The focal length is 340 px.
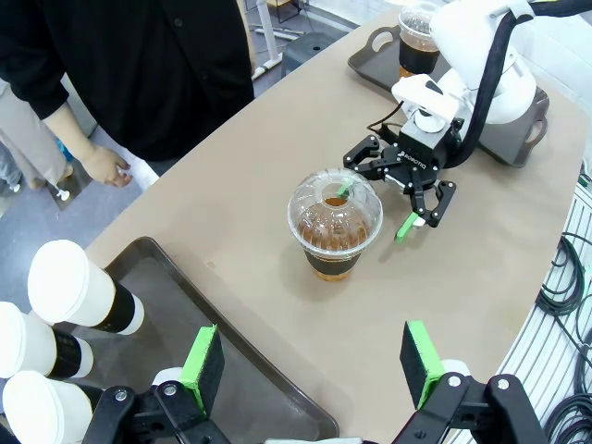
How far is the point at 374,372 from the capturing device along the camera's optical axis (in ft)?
1.277

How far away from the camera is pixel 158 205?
51.4cm

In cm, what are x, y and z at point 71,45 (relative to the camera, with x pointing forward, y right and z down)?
(41.2, -37.5, -30.3)

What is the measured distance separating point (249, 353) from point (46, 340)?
10.21 inches

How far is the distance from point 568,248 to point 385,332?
51.2cm

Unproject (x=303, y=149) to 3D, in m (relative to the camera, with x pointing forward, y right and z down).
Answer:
(0.541, 0.013, -0.127)

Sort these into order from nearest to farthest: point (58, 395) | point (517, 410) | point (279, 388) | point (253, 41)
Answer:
point (517, 410) → point (58, 395) → point (279, 388) → point (253, 41)

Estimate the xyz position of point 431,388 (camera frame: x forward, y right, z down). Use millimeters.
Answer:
(98, 46, 54)

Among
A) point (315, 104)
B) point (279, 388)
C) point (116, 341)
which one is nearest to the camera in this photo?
point (279, 388)

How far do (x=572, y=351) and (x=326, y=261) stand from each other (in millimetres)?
587

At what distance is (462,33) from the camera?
282mm

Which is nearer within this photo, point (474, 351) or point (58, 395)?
point (58, 395)

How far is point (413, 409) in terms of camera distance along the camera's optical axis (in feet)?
1.195

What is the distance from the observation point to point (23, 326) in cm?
27.1

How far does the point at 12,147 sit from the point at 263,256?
1.679 meters

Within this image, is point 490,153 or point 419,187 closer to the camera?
point 419,187

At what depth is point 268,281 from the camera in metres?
0.450

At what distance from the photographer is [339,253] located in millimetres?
313

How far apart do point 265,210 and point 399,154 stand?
21.0 cm

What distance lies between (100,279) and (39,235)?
1707 millimetres

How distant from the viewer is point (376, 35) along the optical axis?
62.5 centimetres

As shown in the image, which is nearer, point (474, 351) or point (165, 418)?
point (165, 418)

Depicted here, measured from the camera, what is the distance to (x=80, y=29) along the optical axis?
0.390m
